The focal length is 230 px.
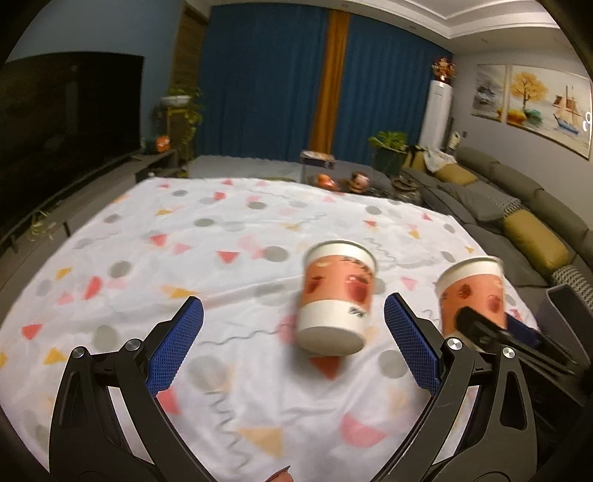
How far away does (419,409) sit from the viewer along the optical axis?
11.7 centimetres

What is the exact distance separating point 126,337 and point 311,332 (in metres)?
0.156

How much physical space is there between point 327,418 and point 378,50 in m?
3.442

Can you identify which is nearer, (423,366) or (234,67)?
(423,366)

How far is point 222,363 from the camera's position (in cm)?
14.5

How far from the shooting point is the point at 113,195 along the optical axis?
994mm

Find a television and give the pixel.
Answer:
[67,126]

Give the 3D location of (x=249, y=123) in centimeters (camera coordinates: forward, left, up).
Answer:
(270.6, 59.5, 149.6)

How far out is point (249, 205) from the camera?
14.43 inches

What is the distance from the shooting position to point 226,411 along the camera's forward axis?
4.45 inches

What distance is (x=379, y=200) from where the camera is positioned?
1.501ft

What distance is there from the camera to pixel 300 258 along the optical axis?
0.878ft

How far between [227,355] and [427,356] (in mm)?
142

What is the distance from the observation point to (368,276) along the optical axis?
16.9 cm

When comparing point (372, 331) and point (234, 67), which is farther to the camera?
point (234, 67)

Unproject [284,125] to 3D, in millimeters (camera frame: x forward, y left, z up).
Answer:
(2730, 121, 1451)

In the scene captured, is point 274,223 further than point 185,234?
Yes

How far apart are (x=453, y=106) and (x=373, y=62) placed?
1290mm
